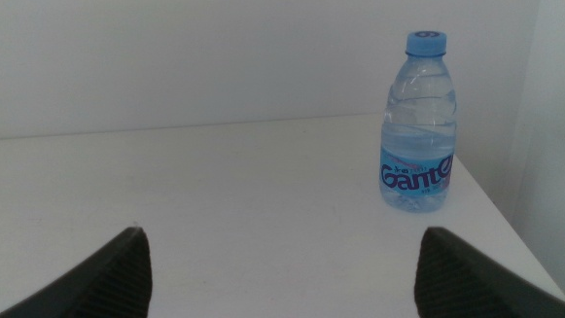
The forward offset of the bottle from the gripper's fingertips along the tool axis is 26.2 centimeters.
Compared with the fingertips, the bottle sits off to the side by 12.9 centimeters right.
